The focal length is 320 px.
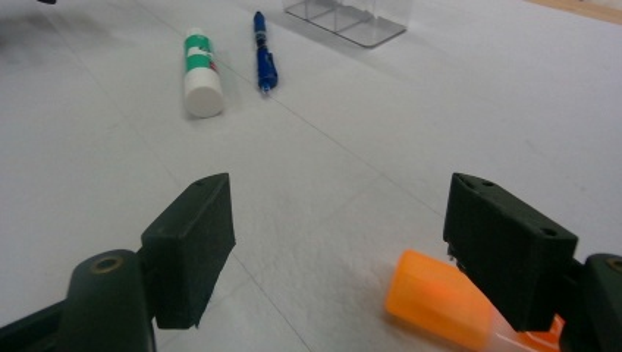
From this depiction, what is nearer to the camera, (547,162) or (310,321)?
(310,321)

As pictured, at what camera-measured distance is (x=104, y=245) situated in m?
0.163

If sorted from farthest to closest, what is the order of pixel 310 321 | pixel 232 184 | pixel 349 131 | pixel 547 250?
pixel 349 131
pixel 232 184
pixel 310 321
pixel 547 250

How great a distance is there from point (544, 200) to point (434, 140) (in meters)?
0.068

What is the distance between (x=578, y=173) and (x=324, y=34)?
0.230m

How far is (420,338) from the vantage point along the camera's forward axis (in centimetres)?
13.0

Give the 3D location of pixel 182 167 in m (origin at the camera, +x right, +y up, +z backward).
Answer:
(-0.079, 0.005, -0.197)

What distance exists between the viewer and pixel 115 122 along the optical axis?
0.229 metres

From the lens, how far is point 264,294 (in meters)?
0.144

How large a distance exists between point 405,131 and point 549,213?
92mm

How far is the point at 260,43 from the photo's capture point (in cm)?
28.0

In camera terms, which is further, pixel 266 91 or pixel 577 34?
pixel 577 34

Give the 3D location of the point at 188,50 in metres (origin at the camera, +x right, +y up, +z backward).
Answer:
(-0.094, 0.097, -0.245)

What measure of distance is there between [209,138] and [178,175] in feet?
0.113

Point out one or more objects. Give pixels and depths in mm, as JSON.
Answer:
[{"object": "marker", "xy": [440, 301], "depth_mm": 121}]

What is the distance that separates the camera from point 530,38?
0.939ft

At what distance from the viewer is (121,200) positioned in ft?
0.597

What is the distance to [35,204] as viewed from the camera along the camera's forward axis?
18.2cm
